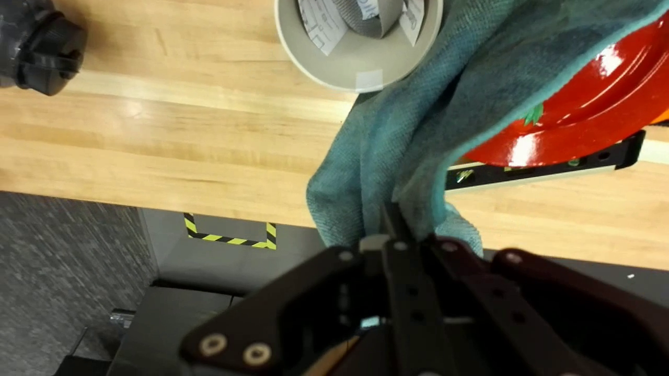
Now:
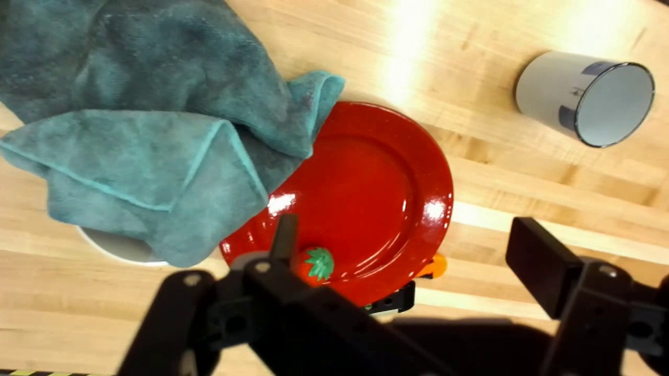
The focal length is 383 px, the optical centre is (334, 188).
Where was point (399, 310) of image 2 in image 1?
[617, 166]
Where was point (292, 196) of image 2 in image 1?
hidden
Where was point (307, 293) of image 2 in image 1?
on the gripper
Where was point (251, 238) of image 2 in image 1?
hidden
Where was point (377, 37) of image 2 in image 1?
out of view
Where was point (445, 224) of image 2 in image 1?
out of view
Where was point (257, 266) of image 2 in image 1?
on the gripper
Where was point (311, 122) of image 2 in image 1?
out of view
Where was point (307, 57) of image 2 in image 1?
out of view
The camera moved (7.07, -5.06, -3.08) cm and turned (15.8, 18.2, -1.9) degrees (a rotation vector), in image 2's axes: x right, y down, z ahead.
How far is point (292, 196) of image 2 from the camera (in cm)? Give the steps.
Same point in image 1: hidden, so can't triangulate
Estimated depth ≈ 40.0 cm
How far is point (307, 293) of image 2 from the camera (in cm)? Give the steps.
Same point in image 1: it moves with the camera, so can't triangulate
Estimated depth ≈ 9.5 cm
